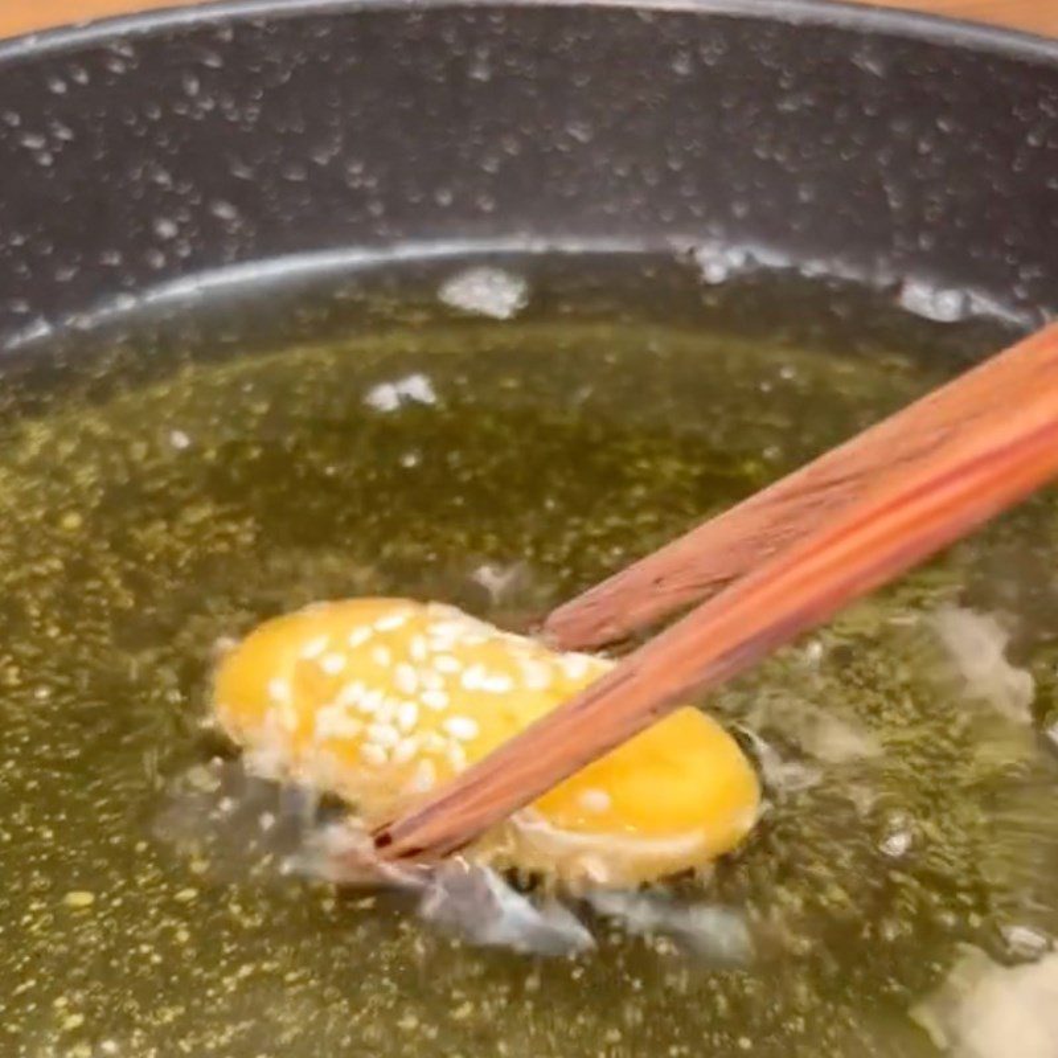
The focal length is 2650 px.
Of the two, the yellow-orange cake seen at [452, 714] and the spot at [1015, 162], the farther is the spot at [1015, 162].
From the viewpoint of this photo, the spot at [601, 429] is 33.0 cm away.
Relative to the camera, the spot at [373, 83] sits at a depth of 35.0 cm.
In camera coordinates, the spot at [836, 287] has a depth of 35.5 cm.
